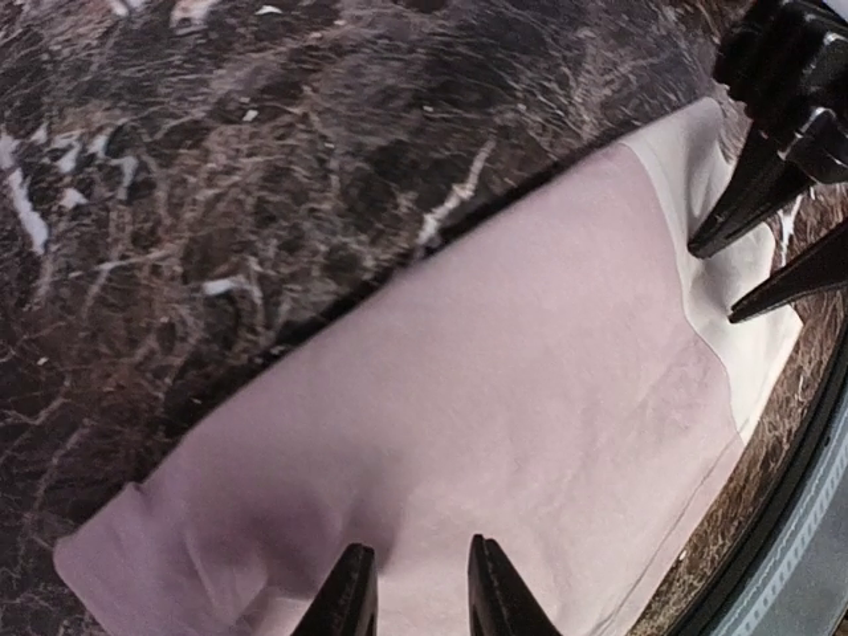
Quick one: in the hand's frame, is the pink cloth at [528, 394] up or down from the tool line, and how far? Up by 1.5 centimeters
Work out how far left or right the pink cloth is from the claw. Right by 3.1 centimeters
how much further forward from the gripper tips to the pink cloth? 4.7 centimeters
